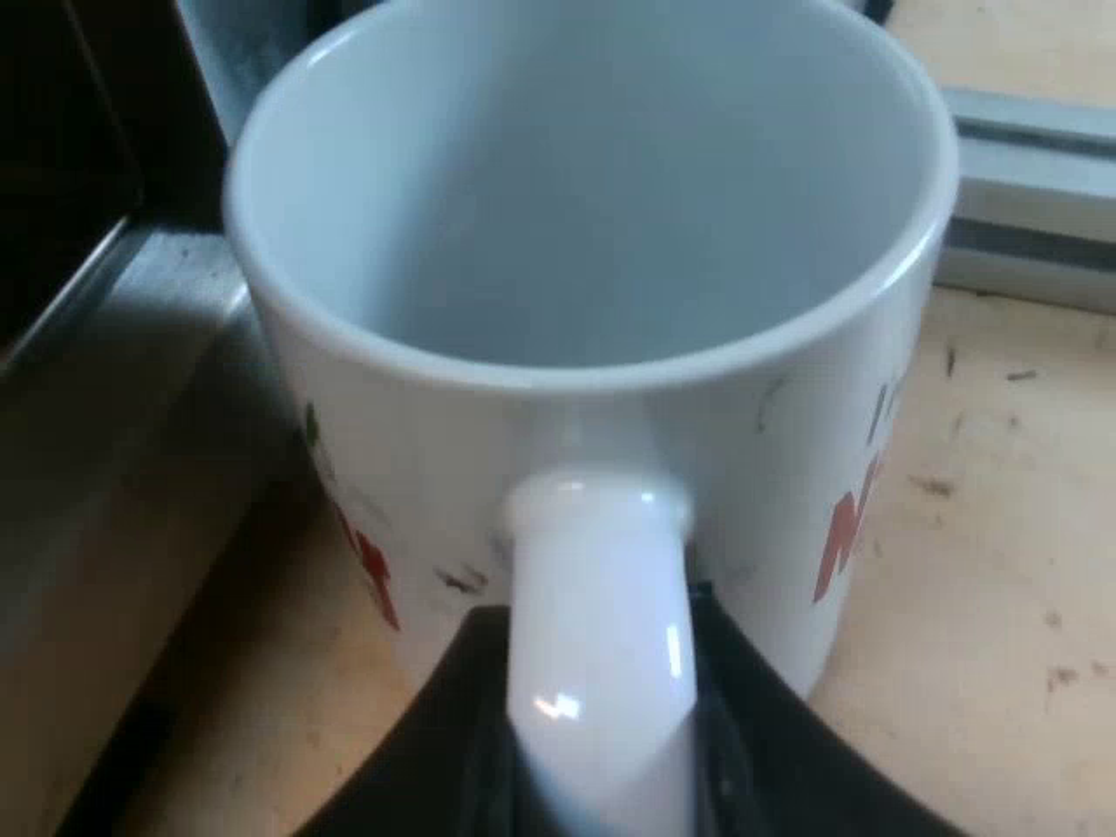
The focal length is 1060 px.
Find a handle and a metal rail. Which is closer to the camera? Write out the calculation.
Handle: at (602, 576), depth ≈ 9.7 cm
Metal rail: at (1029, 192), depth ≈ 21.5 cm
Compare the depths: 9.7 < 21.5
Closer: handle
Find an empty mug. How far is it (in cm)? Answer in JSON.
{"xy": [593, 262], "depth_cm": 17.5}
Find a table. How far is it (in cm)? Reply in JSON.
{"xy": [1012, 523], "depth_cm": 20.4}
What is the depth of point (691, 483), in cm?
11.1
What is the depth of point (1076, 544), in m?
0.20
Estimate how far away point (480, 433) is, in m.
0.10
